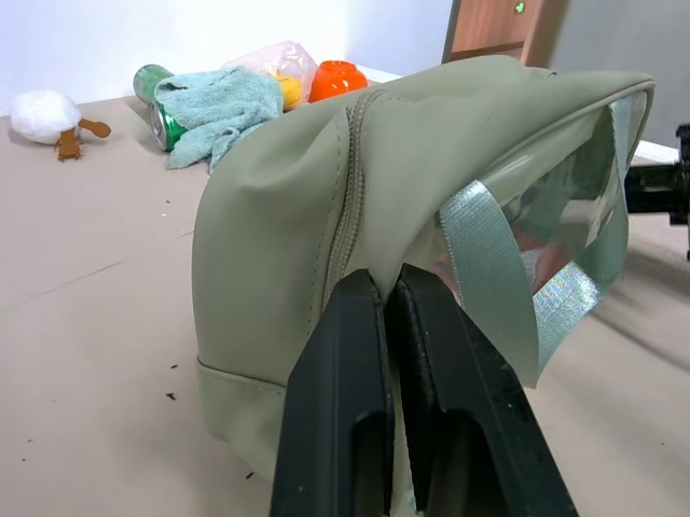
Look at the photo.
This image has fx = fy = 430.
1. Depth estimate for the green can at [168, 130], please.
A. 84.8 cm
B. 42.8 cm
B. 42.8 cm
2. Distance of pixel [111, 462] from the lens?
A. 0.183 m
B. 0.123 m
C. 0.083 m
A. 0.183 m
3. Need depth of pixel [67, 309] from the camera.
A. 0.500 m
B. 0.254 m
B. 0.254 m
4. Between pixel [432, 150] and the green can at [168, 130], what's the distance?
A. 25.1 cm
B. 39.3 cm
B. 39.3 cm
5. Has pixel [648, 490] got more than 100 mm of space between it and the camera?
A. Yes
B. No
A. Yes
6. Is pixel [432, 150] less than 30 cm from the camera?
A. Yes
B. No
A. Yes
